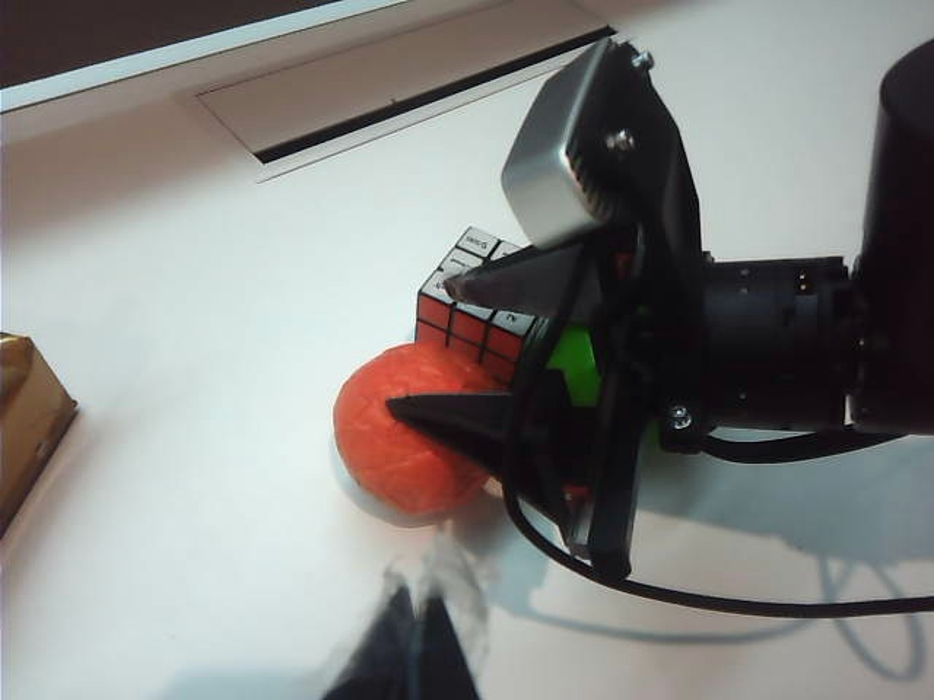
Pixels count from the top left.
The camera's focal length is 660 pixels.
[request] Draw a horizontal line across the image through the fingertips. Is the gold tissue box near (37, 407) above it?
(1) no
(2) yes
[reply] (2) yes
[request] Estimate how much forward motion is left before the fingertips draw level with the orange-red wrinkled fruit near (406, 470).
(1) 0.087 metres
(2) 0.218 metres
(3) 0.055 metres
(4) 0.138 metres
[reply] (4) 0.138 metres
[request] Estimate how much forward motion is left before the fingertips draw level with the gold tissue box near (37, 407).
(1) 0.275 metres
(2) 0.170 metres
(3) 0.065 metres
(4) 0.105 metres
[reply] (2) 0.170 metres
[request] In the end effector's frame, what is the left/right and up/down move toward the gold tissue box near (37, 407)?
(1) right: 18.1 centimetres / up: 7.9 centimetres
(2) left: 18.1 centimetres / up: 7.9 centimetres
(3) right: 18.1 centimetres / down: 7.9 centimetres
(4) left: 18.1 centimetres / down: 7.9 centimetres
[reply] (4) left: 18.1 centimetres / down: 7.9 centimetres
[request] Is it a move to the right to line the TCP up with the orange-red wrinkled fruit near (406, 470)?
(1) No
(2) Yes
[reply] (1) No
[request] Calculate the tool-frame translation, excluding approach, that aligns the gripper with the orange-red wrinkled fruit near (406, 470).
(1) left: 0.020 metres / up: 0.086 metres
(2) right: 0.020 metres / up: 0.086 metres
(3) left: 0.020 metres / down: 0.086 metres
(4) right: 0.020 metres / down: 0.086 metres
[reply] (3) left: 0.020 metres / down: 0.086 metres
